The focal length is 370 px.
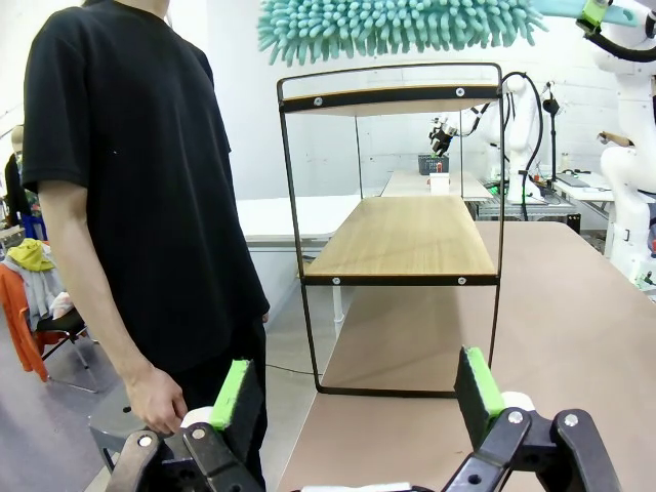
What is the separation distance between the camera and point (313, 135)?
137.44 inches

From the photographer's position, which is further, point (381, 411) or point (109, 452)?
point (109, 452)

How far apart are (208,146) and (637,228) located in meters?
1.066

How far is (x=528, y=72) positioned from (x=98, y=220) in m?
3.639

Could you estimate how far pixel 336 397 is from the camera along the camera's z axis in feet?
1.403

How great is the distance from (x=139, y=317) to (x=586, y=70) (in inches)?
156.82

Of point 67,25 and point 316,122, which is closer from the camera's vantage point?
point 67,25

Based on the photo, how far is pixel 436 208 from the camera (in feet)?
1.997

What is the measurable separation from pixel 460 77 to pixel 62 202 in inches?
134.42

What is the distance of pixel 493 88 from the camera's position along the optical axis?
27.8cm

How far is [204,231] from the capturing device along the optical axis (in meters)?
0.569

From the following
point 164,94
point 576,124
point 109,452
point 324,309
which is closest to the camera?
point 164,94

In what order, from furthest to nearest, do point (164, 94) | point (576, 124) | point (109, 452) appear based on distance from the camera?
point (576, 124)
point (109, 452)
point (164, 94)

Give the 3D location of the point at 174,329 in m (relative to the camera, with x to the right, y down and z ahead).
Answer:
(-0.223, 0.113, 0.498)

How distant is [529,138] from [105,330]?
208.4 centimetres

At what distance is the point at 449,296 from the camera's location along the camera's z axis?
0.647 meters

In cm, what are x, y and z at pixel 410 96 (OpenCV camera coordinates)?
(7.2, -13.7, 30.5)

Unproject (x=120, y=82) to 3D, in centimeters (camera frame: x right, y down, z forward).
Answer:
(-27.7, -22.5, 40.4)

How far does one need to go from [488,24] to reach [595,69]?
3752mm

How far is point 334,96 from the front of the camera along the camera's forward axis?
1.051 feet

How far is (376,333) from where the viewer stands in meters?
0.557

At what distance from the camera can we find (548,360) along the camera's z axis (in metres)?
0.431

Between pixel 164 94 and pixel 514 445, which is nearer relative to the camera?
pixel 514 445
